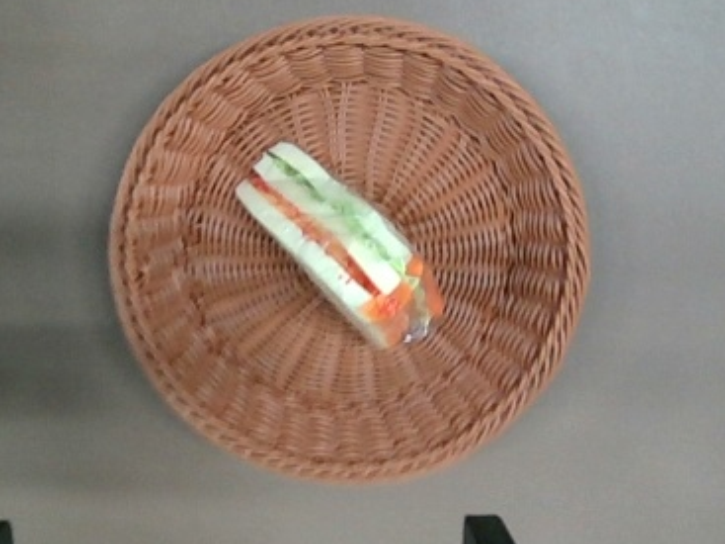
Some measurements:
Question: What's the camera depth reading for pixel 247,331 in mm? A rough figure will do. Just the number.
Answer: 521

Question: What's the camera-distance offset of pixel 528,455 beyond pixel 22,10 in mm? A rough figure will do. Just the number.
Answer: 92

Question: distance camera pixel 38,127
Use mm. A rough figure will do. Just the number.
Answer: 498

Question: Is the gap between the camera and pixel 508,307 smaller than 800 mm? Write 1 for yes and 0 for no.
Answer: 1

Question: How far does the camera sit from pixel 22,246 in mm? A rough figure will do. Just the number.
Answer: 517

